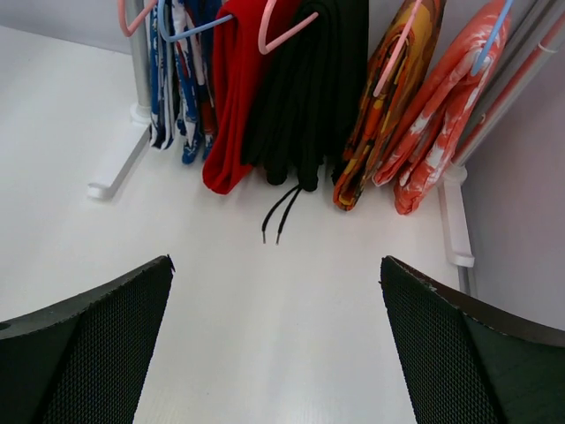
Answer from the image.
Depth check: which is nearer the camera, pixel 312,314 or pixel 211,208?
pixel 312,314
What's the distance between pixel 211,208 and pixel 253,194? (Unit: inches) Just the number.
3
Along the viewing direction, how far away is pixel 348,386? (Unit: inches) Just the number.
16
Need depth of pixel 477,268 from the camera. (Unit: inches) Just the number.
21
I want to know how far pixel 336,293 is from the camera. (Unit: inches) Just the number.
19
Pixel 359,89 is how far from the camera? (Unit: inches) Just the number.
16
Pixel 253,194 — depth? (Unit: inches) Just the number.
22
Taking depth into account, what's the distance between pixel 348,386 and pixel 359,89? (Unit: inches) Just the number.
14
